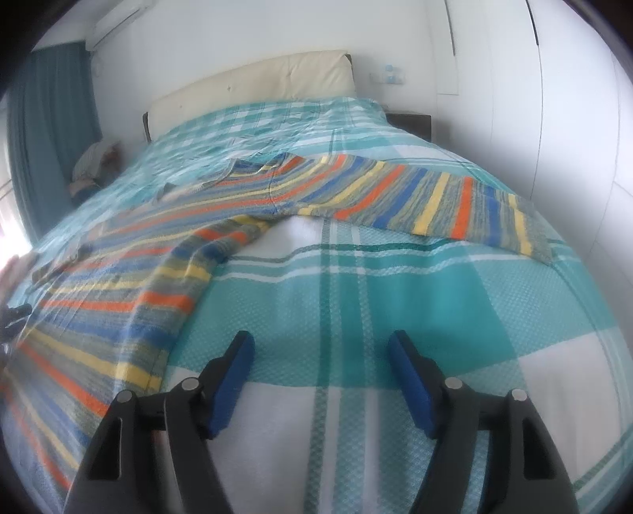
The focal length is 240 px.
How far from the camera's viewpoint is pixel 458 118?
3.686 feet

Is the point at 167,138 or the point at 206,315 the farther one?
the point at 167,138

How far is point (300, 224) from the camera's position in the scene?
0.202 m

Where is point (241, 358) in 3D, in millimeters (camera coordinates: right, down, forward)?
(-32, 37, 94)

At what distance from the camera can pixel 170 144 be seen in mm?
1197

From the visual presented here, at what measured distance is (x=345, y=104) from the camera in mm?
1095

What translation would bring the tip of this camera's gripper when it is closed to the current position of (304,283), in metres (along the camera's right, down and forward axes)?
(-0.009, -0.029, 0.015)

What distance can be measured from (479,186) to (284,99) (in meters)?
1.474

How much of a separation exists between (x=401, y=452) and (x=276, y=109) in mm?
1500

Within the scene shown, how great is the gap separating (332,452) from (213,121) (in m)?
1.653

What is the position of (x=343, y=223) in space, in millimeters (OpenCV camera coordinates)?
(21, -38, 191)

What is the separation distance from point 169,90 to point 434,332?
2213 millimetres

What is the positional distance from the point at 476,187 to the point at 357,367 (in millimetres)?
223

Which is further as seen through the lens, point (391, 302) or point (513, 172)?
point (513, 172)

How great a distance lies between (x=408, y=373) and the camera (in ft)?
0.264

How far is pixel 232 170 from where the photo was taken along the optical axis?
1.155 ft

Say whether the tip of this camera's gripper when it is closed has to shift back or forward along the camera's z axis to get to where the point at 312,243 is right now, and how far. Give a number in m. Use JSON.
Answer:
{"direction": "forward", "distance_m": 0.048}

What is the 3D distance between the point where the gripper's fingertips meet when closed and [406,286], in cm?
5.6

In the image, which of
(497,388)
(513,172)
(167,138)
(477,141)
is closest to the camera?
(497,388)

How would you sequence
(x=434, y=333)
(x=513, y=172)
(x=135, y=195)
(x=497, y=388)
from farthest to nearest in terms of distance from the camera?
(x=513, y=172) > (x=135, y=195) > (x=434, y=333) > (x=497, y=388)

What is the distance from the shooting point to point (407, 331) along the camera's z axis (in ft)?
0.355

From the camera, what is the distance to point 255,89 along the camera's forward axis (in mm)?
1203

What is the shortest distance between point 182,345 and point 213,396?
65mm

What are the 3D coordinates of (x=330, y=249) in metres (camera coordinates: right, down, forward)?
(0.008, -0.014, 0.167)

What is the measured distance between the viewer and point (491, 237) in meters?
0.149

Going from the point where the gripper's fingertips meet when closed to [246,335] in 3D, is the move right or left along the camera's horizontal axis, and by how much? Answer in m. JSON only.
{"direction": "left", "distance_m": 0.033}
